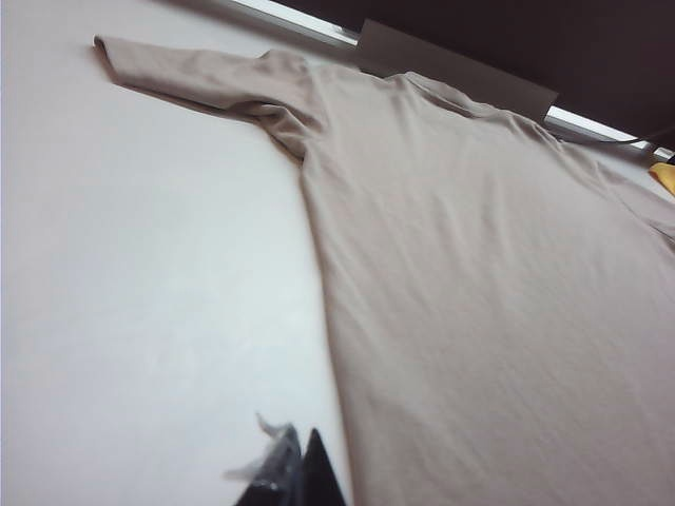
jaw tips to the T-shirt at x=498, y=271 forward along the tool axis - 0.30 m
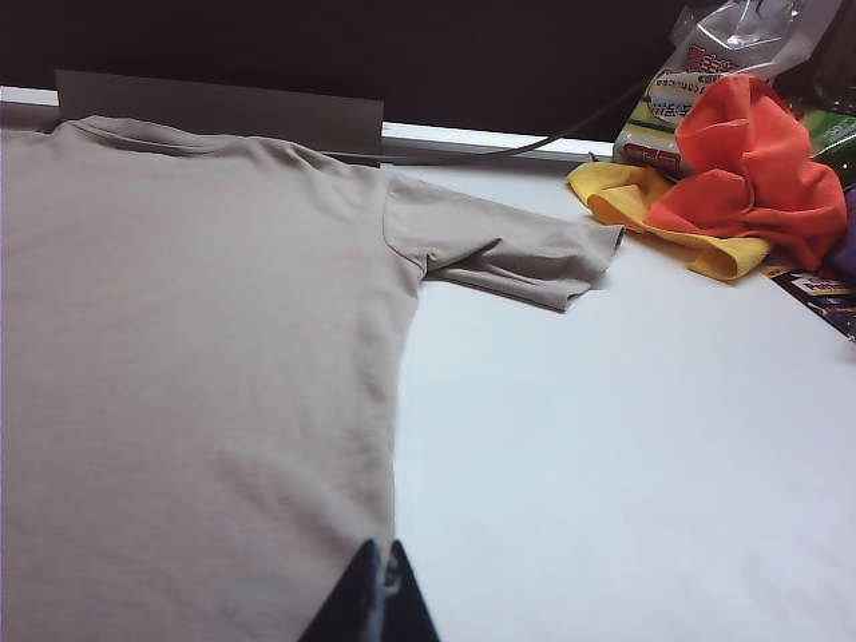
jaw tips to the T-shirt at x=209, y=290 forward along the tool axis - 0.31 m
